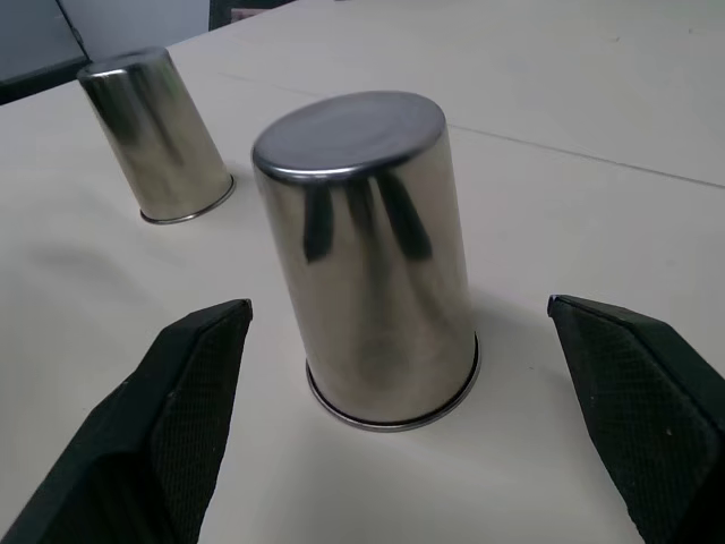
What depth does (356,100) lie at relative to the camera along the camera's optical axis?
0.121m

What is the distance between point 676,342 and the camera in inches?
2.77

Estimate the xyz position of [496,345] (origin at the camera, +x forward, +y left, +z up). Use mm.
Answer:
(145, -45, -24)

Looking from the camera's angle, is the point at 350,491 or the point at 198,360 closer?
the point at 198,360

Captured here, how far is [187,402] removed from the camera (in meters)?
0.066

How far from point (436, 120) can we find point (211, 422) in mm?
81

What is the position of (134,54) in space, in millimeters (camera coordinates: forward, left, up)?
(230, 116, 113)

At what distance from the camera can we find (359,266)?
0.104 meters

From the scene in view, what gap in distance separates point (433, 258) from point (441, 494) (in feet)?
0.196

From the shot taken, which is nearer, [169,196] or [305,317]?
[305,317]

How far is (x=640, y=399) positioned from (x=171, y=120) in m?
0.237

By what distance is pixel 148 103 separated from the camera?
22.3 centimetres

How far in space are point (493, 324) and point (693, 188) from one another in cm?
12.1

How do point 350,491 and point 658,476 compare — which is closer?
point 658,476

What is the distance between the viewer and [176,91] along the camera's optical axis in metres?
0.231

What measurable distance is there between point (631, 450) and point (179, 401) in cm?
7.1

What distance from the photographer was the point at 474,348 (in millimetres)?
143

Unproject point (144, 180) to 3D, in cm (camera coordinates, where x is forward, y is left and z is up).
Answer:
(24.2, 11.6, 5.0)

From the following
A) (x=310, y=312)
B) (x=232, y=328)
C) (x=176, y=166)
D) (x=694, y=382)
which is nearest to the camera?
(x=694, y=382)

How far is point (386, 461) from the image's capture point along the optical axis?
0.401 ft

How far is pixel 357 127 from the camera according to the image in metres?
0.108

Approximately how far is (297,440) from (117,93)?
190 millimetres

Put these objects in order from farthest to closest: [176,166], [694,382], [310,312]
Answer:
[176,166], [310,312], [694,382]
